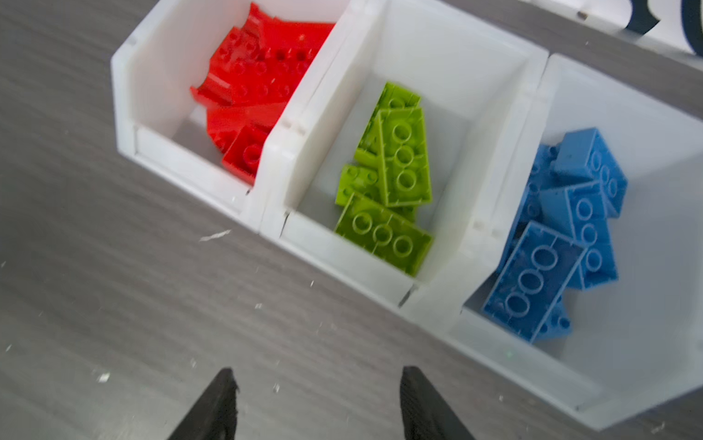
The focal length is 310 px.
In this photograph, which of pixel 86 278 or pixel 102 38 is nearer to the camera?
pixel 86 278

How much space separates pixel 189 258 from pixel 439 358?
0.653ft

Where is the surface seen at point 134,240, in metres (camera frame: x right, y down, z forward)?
(-0.170, 0.015, 0.228)

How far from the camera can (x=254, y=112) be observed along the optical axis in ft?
0.74

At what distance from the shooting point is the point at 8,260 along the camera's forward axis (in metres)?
0.21

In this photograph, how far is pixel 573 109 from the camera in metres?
0.23

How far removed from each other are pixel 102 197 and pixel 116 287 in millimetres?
70

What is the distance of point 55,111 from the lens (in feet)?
0.80

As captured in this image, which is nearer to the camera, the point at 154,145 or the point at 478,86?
the point at 154,145

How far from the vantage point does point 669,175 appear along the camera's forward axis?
0.23 meters

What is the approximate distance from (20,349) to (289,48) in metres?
0.28

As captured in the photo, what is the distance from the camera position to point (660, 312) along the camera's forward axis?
7.83 inches

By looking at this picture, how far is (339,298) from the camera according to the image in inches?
9.37

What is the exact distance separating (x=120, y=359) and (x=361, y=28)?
270mm

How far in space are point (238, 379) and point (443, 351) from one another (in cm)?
14.8

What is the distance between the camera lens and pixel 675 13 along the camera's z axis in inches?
13.25

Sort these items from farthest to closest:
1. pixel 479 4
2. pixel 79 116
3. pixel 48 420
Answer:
pixel 479 4 → pixel 79 116 → pixel 48 420

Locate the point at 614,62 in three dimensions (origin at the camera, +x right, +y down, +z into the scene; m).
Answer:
(0.251, -0.143, 0.320)

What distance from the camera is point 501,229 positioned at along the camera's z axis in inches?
6.99

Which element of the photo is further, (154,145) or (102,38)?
(102,38)

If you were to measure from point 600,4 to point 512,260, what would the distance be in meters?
0.32

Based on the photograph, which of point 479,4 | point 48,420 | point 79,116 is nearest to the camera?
point 48,420

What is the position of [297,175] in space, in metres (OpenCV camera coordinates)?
(-0.035, -0.026, 0.194)
